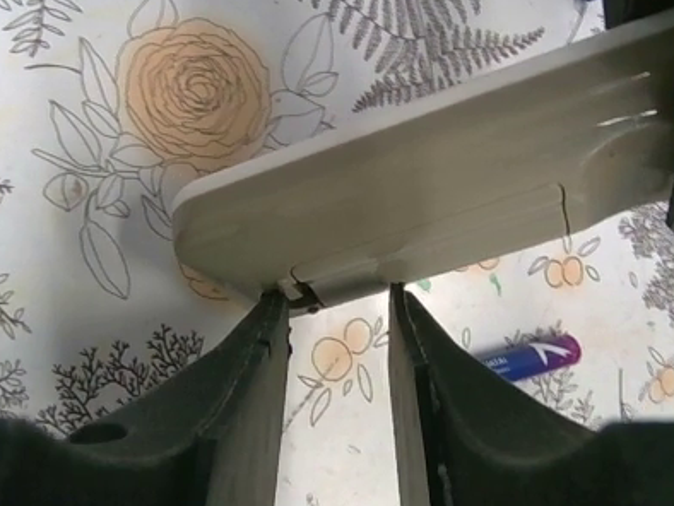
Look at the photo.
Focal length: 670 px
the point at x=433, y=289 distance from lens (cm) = 20.2
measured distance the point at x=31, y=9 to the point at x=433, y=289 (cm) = 13.1
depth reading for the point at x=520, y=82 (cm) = 11.6
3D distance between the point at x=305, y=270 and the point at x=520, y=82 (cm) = 5.8
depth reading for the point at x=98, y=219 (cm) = 16.3
